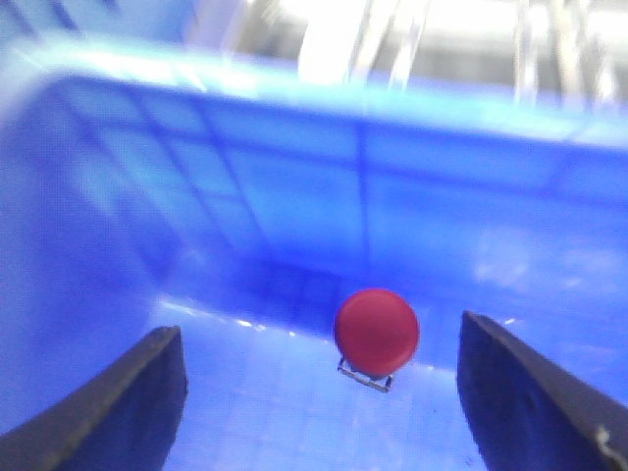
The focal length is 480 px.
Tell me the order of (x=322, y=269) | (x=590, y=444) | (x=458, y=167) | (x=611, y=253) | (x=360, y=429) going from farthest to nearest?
(x=322, y=269) > (x=360, y=429) > (x=611, y=253) > (x=458, y=167) > (x=590, y=444)

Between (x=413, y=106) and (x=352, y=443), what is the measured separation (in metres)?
0.197

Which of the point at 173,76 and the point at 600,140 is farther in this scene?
the point at 173,76

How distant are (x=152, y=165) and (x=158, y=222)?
0.187 ft

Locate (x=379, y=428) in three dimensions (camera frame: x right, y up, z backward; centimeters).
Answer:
(3.9, -11.7, -27.8)

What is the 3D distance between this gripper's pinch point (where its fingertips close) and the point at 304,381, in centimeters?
18.5

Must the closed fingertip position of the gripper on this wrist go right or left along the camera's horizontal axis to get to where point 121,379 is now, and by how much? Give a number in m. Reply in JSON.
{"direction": "left", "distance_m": 0.037}

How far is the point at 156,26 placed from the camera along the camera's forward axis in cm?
38.1

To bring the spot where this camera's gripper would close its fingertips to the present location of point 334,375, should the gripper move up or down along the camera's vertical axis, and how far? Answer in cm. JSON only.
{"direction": "down", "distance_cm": 5.9}

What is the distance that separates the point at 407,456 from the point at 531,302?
0.111m

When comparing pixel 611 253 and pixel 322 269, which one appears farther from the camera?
pixel 322 269

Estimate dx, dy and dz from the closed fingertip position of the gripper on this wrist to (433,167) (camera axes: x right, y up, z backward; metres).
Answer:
(0.045, 0.054, -0.073)

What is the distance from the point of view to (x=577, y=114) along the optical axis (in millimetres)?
162

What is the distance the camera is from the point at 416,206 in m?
0.218

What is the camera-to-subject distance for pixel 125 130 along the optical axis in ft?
0.741

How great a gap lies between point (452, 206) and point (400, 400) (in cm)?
13.2

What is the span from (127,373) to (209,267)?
241 mm

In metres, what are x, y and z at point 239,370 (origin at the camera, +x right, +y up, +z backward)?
(-0.043, -0.089, -0.296)

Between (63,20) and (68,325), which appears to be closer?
(68,325)

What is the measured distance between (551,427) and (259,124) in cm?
15.0

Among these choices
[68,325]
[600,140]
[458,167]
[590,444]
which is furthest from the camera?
[68,325]

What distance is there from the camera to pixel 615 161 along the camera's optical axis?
0.162m

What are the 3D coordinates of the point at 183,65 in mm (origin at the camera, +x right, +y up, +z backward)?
(-50, 62, -190)

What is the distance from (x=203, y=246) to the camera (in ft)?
1.081

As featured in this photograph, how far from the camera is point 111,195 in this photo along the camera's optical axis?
25.3 cm

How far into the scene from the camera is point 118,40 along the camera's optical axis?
339 millimetres

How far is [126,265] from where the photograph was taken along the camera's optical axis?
281mm
